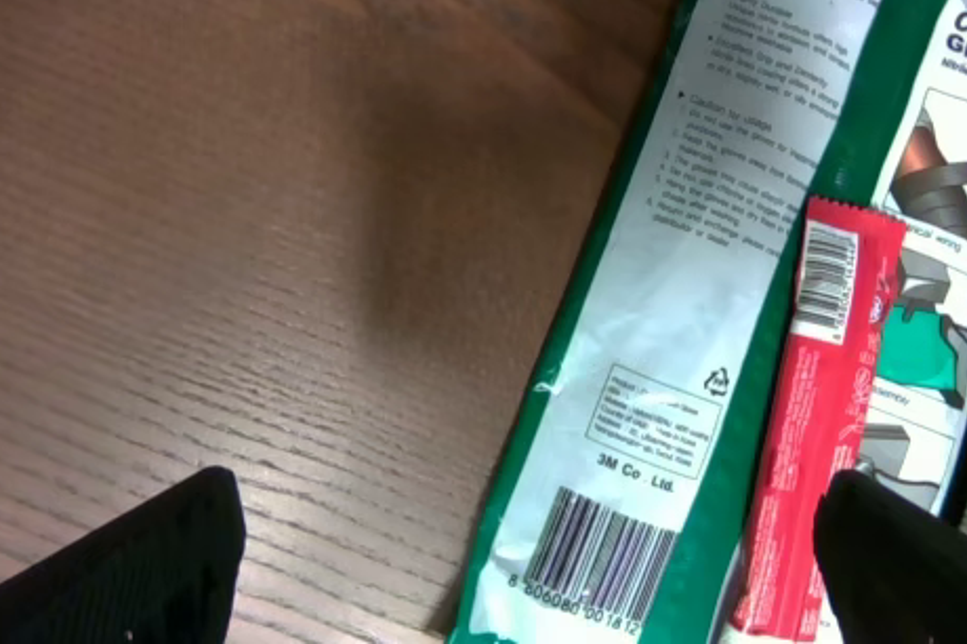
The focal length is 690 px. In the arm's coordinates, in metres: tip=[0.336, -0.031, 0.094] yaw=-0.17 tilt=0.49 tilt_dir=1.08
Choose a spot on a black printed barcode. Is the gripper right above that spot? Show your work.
Black printed barcode: at (600, 556)
Spot straight below the gripper: (463, 383)
Error right in the picture ~ 0.038 m
Error up in the picture ~ -0.047 m
Picture right, in the arm's axes = (cos(yaw), sin(yaw)) = (cos(-0.17), sin(-0.17)) = (0.986, -0.169)
Picture up, in the arm's axes = (-sin(yaw), cos(yaw)) = (0.169, 0.986)
Move = error right * picture right + error up * picture up = 0.038 * (0.986, -0.169) + (-0.047) * (0.169, 0.986) = (0.030, -0.053) m
Goal = tip + move = (0.336, -0.031) + (0.030, -0.053) = (0.366, -0.084) m
Length of the move = sqrt(0.030**2 + (-0.053)**2) = 0.061 m
Lined up (within 0.02 m)? 0.061 >= 0.02, so no
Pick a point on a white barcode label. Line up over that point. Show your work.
White barcode label: at (829, 243)
Spot straight below the gripper: (463, 383)
Error right in the picture ~ 0.103 m
Error up in the picture ~ 0.041 m
Picture right, in the arm's axes = (cos(yaw), sin(yaw)) = (cos(-0.17), sin(-0.17)) = (0.986, -0.169)
Picture up, in the arm's axes = (-sin(yaw), cos(yaw)) = (0.169, 0.986)
Move = error right * picture right + error up * picture up = 0.103 * (0.986, -0.169) + 0.041 * (0.169, 0.986) = (0.108, 0.023) m
Goal = tip + move = (0.336, -0.031) + (0.108, 0.023) = (0.444, -0.008) m
Length of the move = sqrt(0.108**2 + 0.023**2) = 0.110 m
Already lined up (within 0.02 m)? 0.110 >= 0.02, so no
